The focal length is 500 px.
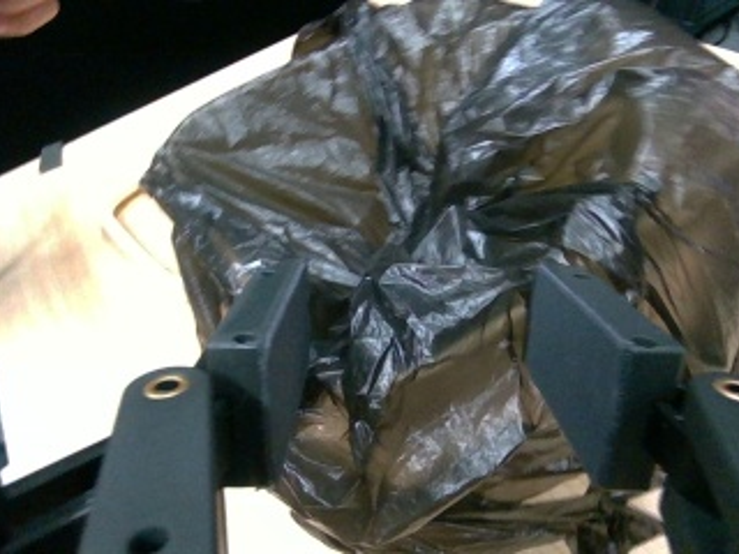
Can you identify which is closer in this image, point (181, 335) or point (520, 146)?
point (520, 146)

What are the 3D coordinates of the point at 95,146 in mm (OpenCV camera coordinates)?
(-270, -129, 492)

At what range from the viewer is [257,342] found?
75mm

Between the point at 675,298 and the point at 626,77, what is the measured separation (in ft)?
0.251

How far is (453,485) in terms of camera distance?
0.445ft

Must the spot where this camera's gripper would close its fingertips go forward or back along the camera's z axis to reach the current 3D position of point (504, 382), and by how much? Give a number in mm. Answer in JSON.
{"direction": "forward", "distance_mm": 24}

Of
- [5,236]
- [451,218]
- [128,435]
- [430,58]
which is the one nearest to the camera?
[128,435]

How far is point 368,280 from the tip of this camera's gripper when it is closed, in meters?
0.035

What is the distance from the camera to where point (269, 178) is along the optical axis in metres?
0.182

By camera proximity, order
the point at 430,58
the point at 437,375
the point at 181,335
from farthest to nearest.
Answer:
the point at 181,335, the point at 430,58, the point at 437,375

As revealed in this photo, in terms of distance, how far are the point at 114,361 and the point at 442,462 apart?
25.5cm

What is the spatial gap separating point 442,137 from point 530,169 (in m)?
0.037

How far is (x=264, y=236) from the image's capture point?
17.2cm

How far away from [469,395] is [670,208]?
0.080 m

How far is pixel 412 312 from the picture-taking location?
140 mm

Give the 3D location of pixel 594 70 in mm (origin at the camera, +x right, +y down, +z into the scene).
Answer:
(77, -71, 171)

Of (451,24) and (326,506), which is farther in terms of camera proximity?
(451,24)

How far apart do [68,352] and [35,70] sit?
0.749 meters

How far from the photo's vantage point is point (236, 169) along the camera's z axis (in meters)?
0.184

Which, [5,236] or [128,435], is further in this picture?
[5,236]

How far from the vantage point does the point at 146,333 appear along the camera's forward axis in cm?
32.7

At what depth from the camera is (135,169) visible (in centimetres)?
45.4

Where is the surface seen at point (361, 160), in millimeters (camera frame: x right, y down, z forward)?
(-3, -44, 188)

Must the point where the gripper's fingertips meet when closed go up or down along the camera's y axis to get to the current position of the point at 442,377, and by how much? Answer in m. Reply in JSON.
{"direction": "down", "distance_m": 0.021}

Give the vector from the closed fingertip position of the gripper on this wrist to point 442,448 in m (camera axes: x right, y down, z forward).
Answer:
(0.011, 0.041, 0.026)

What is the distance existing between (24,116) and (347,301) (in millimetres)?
976

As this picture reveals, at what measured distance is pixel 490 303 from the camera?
0.129m
